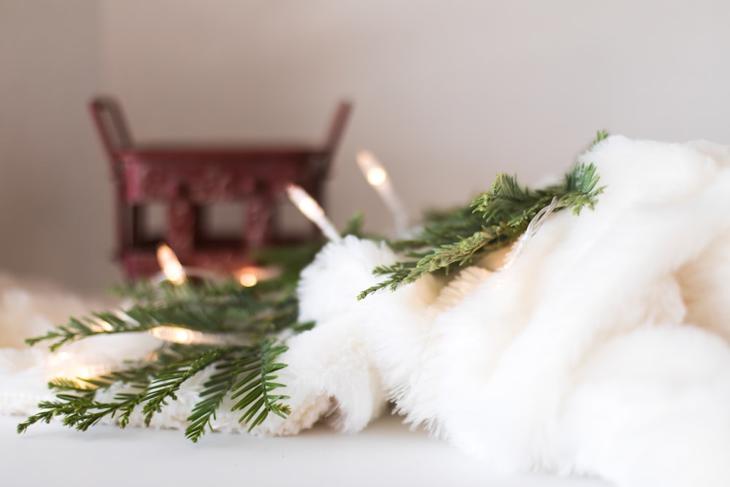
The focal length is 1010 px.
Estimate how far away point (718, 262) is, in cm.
51.5
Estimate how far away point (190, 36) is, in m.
1.147
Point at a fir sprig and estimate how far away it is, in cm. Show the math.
Pixel: (485, 224)
Endpoints: (358, 296), (594, 171)
Size in the image = √((594 − 358)² + (296 − 171)²) = 267 px
Physical size ≈ 15.2 cm
Depth = focal length × physical size ÷ size in the image = 1010 × 15.2 ÷ 267 = 57.5 cm
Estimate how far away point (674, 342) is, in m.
0.494
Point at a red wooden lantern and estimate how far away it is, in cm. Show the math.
Pixel: (206, 190)
Endpoints: (116, 197), (322, 186)
Size in the image = √((322 − 116)² + (197 − 186)²) = 206 px
Physical size ≈ 18.2 cm
Depth = focal length × physical size ÷ size in the image = 1010 × 18.2 ÷ 206 = 89.2 cm
